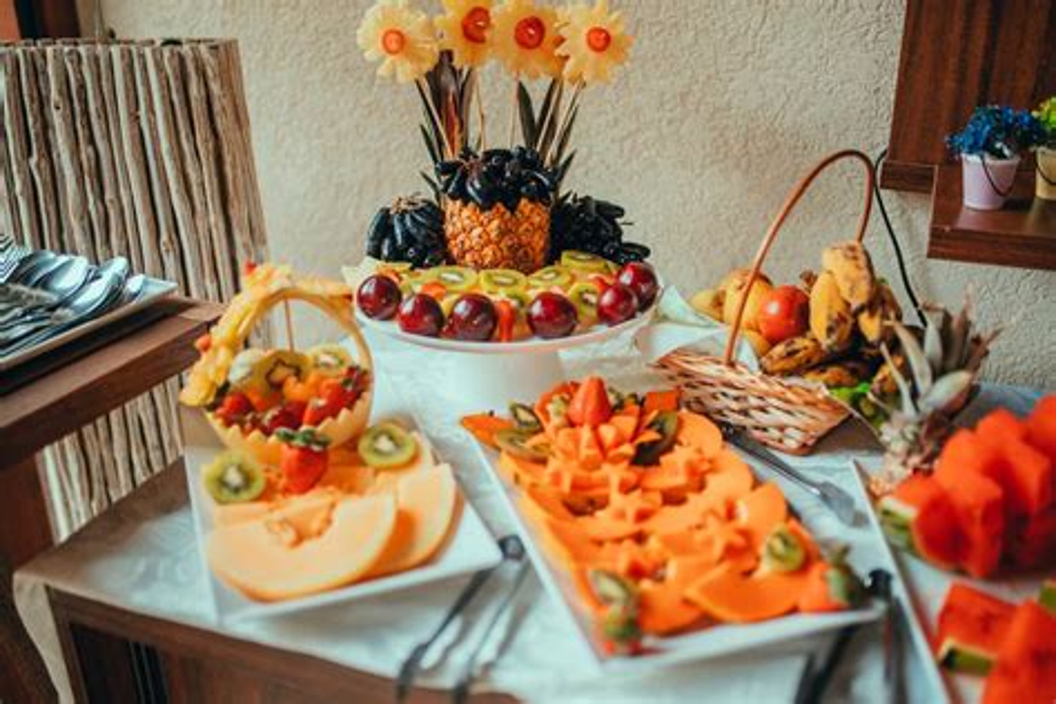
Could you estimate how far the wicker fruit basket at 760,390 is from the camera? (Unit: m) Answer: 1.509 m.
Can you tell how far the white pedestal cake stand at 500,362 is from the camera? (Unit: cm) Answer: 162.9 cm.
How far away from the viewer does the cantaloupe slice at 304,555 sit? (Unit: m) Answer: 1.301 m.
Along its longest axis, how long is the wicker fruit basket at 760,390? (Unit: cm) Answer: 29.6 cm.
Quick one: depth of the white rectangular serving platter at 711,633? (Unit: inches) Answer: 48.9 in.
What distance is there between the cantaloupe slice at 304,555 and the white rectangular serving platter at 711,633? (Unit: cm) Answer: 35.6 cm.
